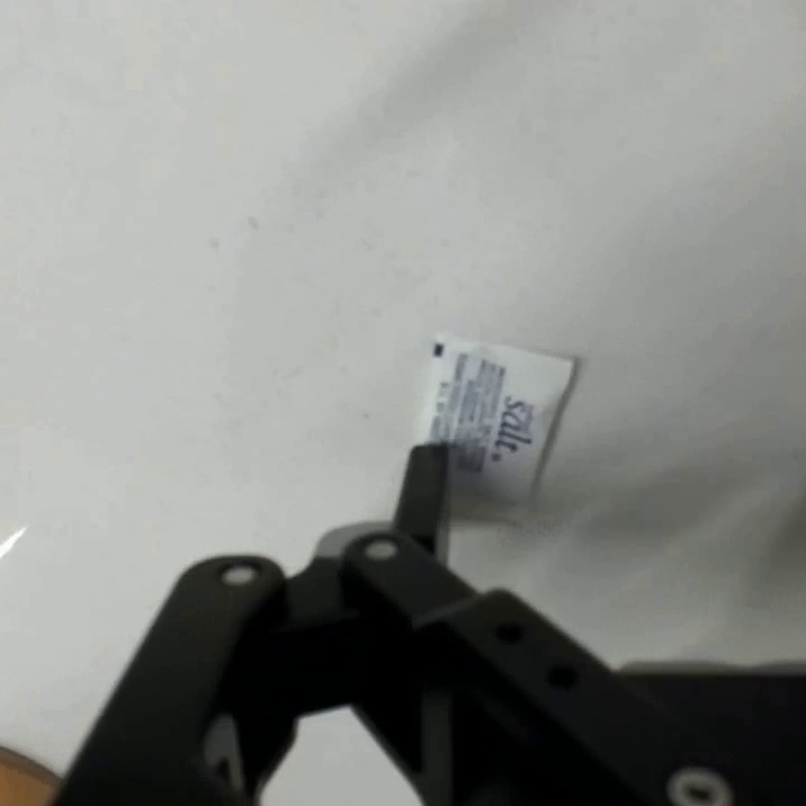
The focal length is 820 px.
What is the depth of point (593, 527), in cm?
16.9
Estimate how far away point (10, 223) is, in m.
0.14
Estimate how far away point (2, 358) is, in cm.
15.0
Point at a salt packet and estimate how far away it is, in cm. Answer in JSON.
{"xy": [506, 392], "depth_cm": 15.5}
